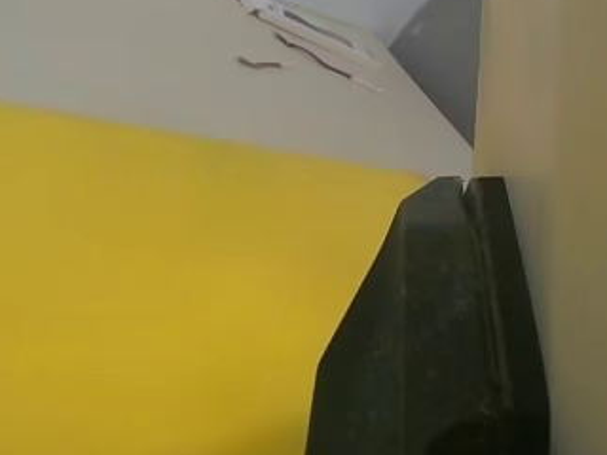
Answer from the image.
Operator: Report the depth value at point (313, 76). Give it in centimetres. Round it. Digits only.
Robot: 70
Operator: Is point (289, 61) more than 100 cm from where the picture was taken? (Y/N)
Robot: N
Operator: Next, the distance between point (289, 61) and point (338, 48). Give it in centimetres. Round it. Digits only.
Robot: 12
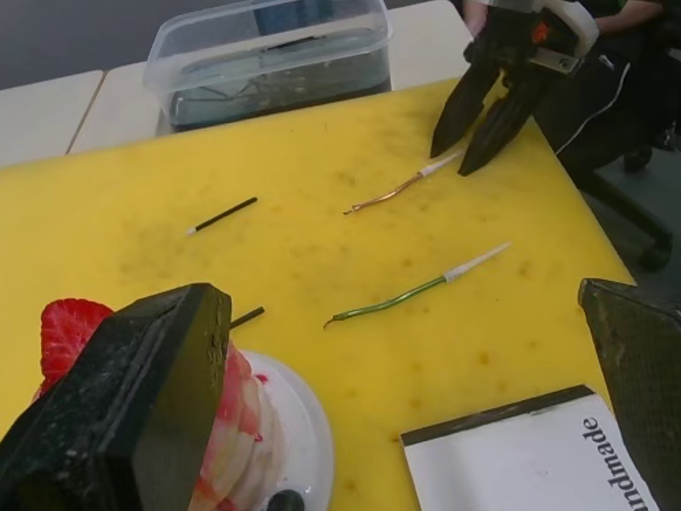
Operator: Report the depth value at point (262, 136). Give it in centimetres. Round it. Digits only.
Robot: 42
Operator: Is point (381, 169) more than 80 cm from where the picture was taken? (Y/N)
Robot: N
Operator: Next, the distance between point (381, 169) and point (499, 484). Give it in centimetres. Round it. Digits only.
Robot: 22
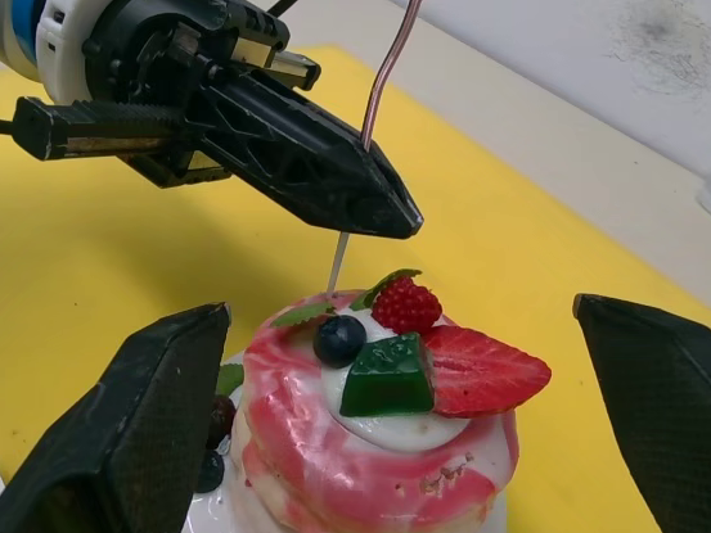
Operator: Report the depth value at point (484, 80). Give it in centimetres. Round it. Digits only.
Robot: 62
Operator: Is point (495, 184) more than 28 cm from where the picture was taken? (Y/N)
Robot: Y
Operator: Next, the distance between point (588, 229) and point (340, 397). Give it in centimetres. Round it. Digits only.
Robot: 32
